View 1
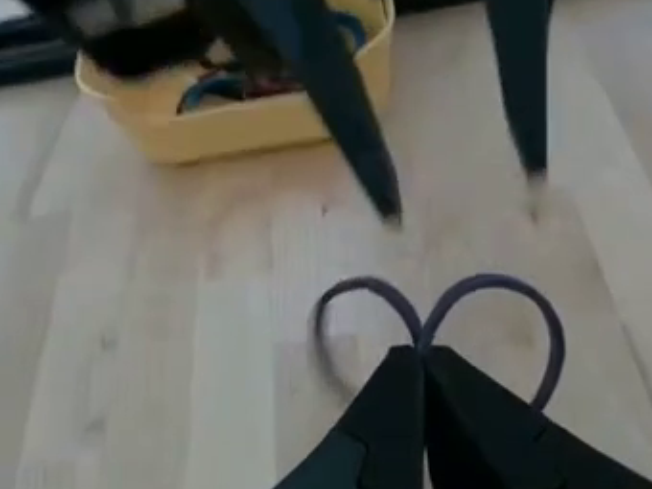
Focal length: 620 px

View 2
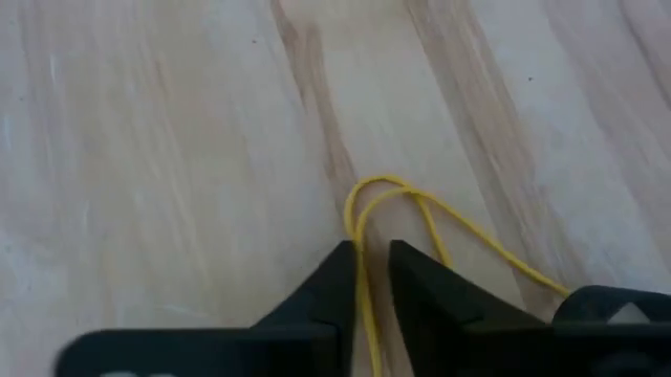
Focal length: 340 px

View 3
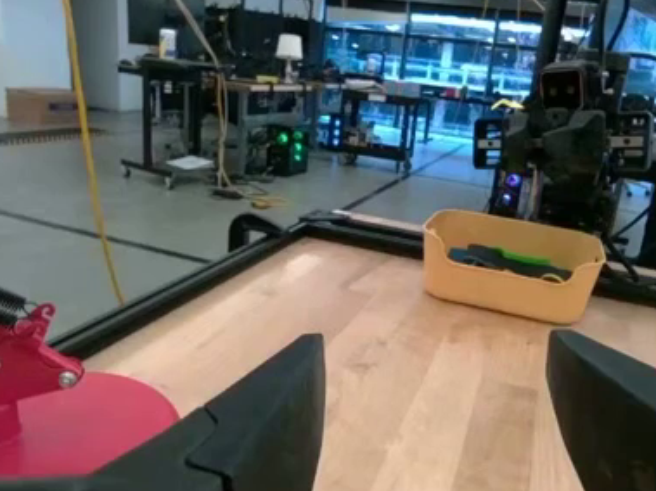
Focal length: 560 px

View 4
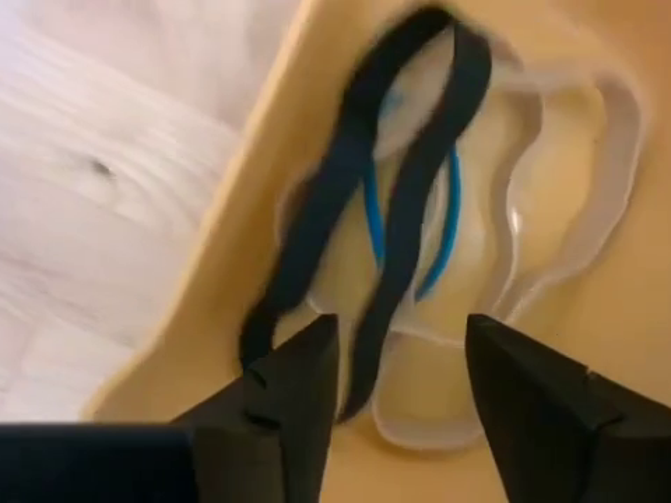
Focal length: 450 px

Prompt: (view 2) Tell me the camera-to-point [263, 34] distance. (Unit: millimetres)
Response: Looks like 113 mm.

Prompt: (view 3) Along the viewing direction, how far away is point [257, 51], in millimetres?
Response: Approximately 4702 mm.

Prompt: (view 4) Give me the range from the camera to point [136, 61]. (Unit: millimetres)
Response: It's roughly 157 mm from the lens.

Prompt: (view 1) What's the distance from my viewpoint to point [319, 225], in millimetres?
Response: That's 392 mm.

